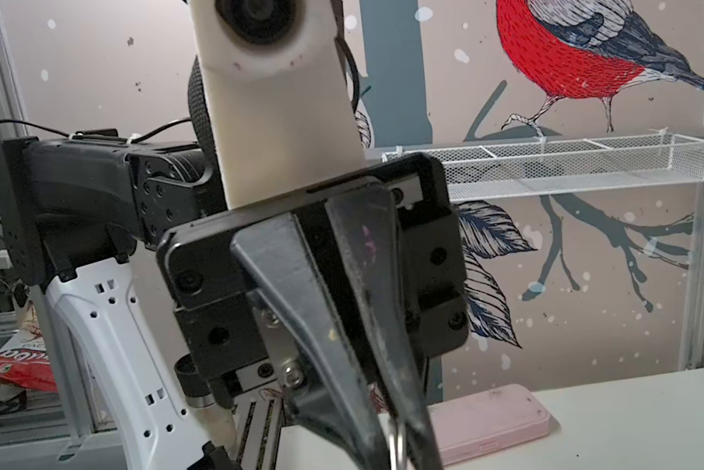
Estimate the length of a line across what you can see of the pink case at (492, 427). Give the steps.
Real size ≈ 8.4 cm
Edge pixels: (482, 392), (499, 449)
Size in the image = √((499 − 482)² + (449 − 392)²) = 59 px
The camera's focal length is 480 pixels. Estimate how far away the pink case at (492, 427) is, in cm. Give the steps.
Distance = focal length × real size / size in the image = 480 × 8.4 / 59 = 68.3 cm
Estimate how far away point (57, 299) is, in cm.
42.1
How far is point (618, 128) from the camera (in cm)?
75.6
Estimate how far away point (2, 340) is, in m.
1.031
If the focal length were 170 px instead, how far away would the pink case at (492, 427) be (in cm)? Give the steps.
Distance = focal length × real size / size in the image = 170 × 8.4 / 59 = 24.2 cm
